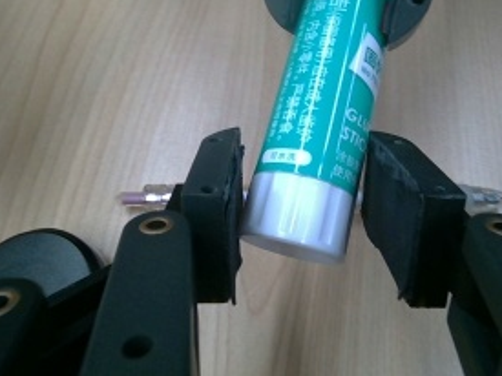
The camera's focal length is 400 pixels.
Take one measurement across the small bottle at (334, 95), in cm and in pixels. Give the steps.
Real size ≈ 2.2 cm
Opposite edges: (281, 83), (373, 104)
Apparent size = sqrt((373 - 281)^2 + (104 - 83)^2) = 94 px
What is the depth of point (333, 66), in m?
0.092
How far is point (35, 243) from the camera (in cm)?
13.9
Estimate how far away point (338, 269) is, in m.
0.146
